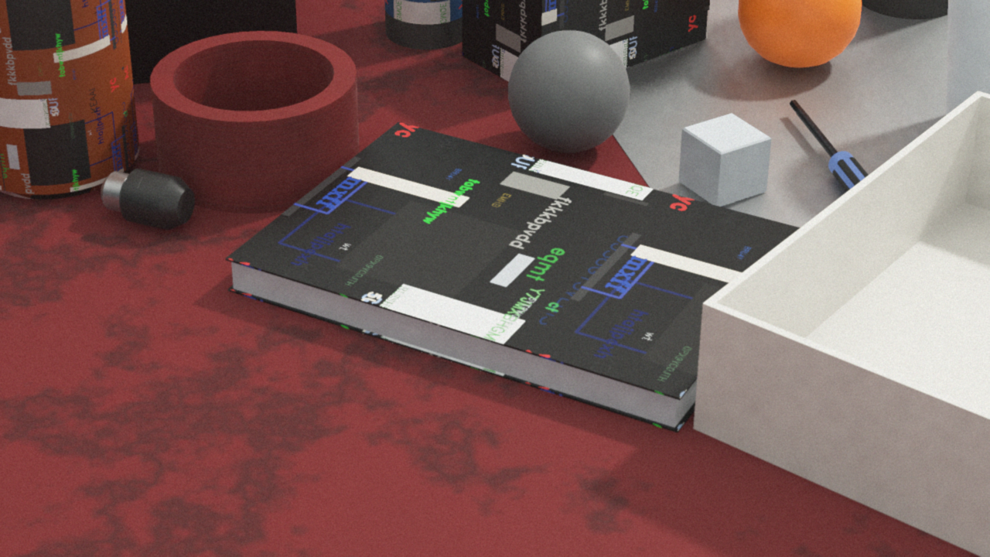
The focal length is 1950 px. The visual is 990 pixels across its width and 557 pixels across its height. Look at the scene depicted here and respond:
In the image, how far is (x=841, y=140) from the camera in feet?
3.19

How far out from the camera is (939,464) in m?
0.70

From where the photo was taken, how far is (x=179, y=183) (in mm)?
886

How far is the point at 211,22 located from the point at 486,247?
24.7cm

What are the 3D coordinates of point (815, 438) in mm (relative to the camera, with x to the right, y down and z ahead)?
(120, 60, 730)

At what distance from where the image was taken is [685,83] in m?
1.03

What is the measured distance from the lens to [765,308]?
775mm

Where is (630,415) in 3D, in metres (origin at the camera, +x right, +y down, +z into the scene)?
(0.054, 0.054, 0.774)

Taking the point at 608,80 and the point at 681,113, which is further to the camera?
the point at 681,113

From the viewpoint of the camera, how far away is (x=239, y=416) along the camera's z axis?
77.4cm

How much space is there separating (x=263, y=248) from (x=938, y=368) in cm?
29.1

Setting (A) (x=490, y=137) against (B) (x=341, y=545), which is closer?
(B) (x=341, y=545)

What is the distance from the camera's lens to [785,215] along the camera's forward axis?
91.0 centimetres

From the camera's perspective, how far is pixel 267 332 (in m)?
0.82

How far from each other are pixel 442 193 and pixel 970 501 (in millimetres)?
299

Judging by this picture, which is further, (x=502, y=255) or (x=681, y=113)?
(x=681, y=113)

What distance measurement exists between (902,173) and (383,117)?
27.9 centimetres
